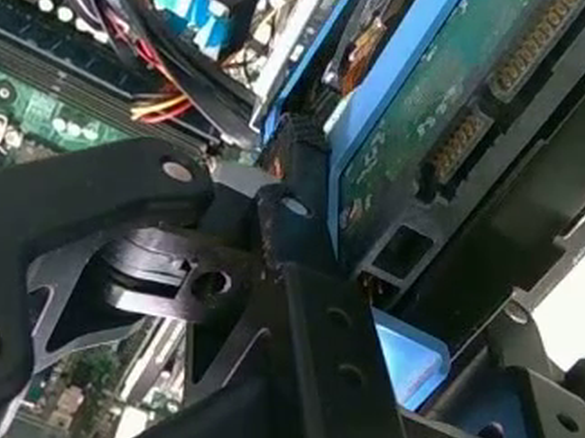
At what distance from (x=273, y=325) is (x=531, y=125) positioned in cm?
4.7

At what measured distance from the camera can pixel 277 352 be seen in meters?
0.09

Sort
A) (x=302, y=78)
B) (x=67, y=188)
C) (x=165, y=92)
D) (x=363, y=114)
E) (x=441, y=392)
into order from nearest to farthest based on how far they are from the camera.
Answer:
(x=67, y=188), (x=441, y=392), (x=363, y=114), (x=302, y=78), (x=165, y=92)

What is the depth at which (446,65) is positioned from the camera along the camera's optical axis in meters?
0.12

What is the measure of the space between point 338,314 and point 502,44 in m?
0.05

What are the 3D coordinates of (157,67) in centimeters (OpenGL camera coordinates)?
(-5.6, 6.3, -30.1)

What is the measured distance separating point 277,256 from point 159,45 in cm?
19.4

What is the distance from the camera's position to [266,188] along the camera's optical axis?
0.12m

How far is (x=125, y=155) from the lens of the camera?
0.344 feet

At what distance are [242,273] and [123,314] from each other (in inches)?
0.72

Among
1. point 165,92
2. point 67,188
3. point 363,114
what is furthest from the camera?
point 165,92

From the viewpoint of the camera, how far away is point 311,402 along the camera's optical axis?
0.07 meters

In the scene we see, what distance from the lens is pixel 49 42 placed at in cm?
32.2

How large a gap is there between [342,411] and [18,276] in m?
0.04

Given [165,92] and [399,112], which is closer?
[399,112]

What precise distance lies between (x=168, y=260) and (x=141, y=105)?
0.658 feet

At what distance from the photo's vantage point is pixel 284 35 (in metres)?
0.21

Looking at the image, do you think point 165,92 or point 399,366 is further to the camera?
point 165,92

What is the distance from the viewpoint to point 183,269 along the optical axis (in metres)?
0.10

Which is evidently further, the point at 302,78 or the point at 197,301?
the point at 302,78

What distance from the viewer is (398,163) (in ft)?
0.39

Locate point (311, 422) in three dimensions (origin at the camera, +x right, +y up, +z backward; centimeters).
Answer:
(0.2, -2.0, -7.1)

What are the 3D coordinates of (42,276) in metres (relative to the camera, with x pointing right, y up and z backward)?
(-0.029, -0.007, -0.085)
